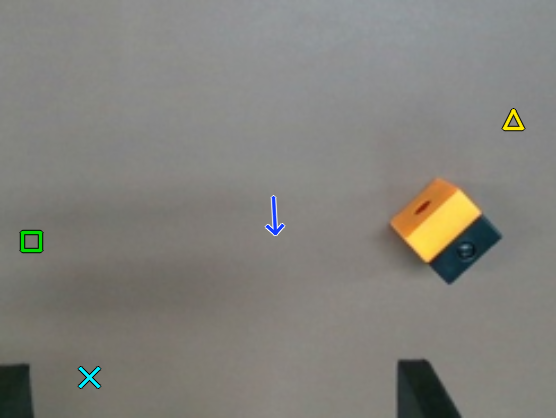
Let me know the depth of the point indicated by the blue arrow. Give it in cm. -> From the viewpoint of this photo, the point indicated by the blue arrow is 67.7 cm away.
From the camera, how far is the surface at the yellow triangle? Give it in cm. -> The distance between the camera and the surface at the yellow triangle comes out to 65.8 cm.
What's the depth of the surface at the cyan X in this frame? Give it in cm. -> The surface at the cyan X appears at a camera distance of 70.6 cm.
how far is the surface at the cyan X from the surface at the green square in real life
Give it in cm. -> The surface at the green square and the surface at the cyan X sit about 16.5 cm from each other.
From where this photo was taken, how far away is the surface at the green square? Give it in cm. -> Seen from the camera, the surface at the green square lies at a depth of 67.2 cm.
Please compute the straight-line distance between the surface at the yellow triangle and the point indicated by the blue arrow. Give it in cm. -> Measured in 3D, the distance from the surface at the yellow triangle to the point indicated by the blue arrow is 28.0 cm.
